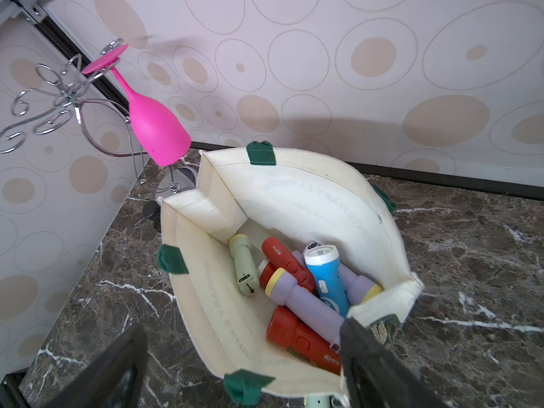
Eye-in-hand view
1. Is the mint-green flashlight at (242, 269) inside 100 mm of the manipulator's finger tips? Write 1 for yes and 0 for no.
0
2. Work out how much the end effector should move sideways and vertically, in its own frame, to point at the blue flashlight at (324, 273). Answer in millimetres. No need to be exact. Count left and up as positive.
(-112, -138)
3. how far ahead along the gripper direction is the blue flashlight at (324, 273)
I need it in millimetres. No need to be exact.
182
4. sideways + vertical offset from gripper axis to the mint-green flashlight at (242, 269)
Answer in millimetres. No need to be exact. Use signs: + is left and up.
(3, -189)
